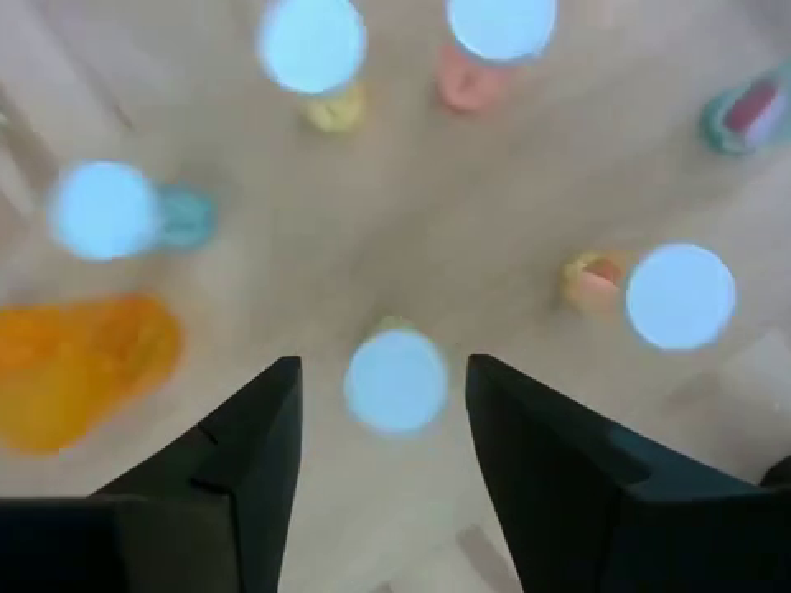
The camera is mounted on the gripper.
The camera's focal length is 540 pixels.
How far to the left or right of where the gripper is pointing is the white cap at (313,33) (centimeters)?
left by 1.9 centimeters
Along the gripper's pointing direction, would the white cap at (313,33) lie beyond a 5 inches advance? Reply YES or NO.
NO
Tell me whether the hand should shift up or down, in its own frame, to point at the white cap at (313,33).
up
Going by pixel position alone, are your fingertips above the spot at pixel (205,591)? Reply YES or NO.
YES
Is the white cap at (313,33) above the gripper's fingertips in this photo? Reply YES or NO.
YES
